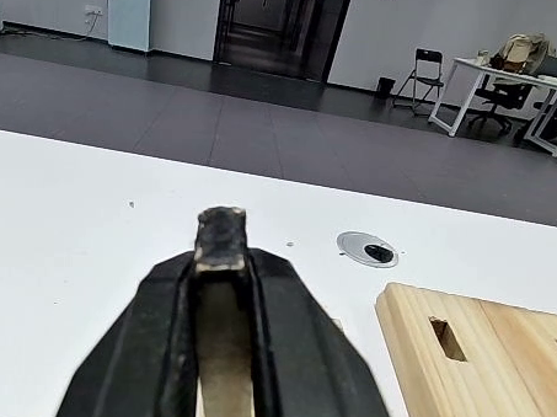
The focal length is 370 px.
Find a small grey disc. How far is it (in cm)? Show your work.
Pixel: (364, 249)
Edges: (336, 239), (397, 259)
Span in pixels = sqrt((397 - 336)^2 + (259 - 239)^2) = 64 px
True span ≈ 6.2 cm
Distance = focal length * true span / span in pixels = 370 * 6.2 / 64 = 35.8 cm
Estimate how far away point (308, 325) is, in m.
0.066
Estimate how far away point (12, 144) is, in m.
0.413
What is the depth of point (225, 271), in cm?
7.4
